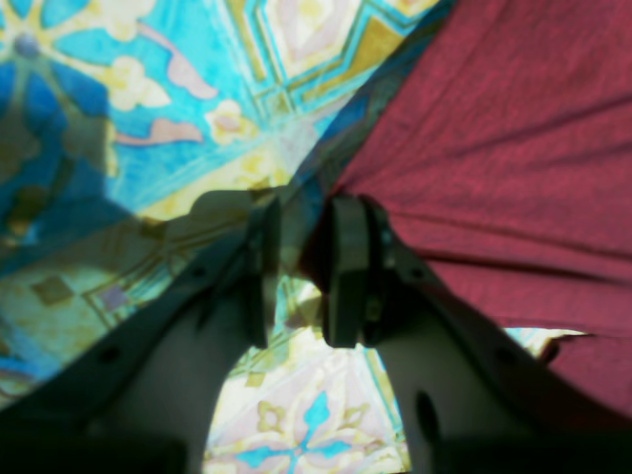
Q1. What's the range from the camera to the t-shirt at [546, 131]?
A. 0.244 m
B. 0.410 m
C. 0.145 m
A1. C

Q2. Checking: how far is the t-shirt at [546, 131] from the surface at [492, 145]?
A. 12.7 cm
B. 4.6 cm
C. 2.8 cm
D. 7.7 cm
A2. C

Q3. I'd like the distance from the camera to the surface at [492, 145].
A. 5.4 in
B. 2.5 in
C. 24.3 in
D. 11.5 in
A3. A

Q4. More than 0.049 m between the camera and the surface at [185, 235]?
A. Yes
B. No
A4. A

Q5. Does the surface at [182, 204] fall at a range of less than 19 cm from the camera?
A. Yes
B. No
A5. A

